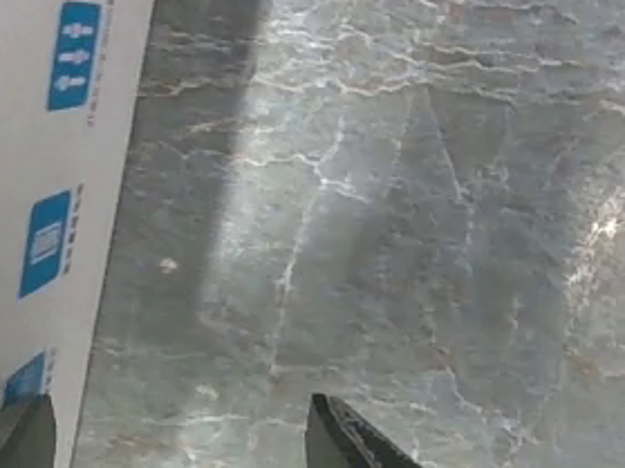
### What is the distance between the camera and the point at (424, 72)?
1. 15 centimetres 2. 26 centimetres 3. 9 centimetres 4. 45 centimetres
1

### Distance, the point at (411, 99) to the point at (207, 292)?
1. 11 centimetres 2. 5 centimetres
2

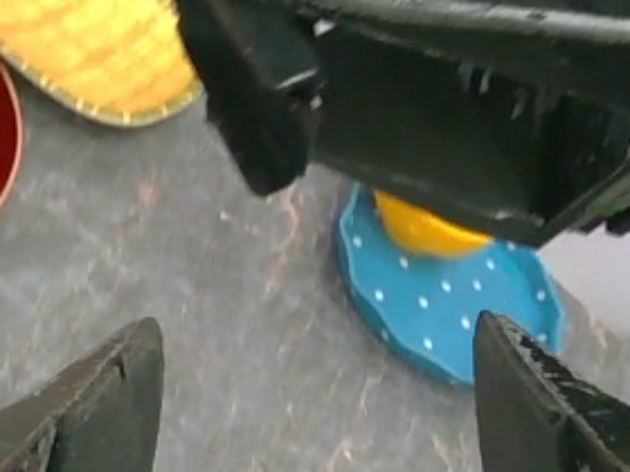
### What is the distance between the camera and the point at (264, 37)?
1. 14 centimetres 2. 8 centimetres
1

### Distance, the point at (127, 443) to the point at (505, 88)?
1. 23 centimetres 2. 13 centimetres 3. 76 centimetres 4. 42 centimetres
2

